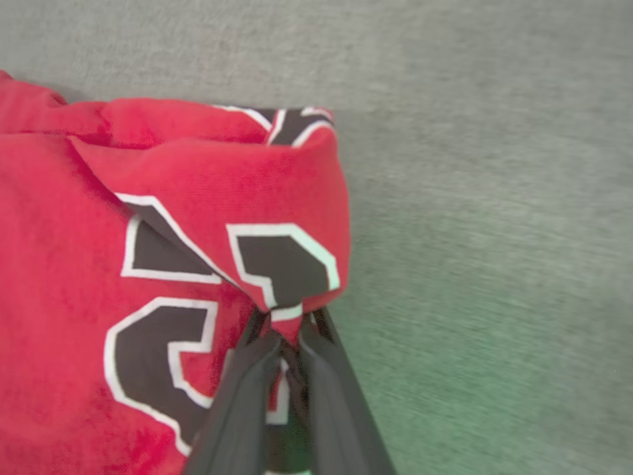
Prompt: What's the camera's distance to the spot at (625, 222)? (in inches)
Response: Around 4.1 in.

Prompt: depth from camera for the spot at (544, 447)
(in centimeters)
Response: Somewhere near 10.7 cm.

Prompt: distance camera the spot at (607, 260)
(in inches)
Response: Maybe 4.1 in.

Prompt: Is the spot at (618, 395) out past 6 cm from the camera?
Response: yes

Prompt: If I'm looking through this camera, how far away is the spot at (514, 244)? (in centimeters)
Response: 10.9 cm or so.

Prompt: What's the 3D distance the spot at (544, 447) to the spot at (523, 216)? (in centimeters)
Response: They're about 7.3 cm apart.

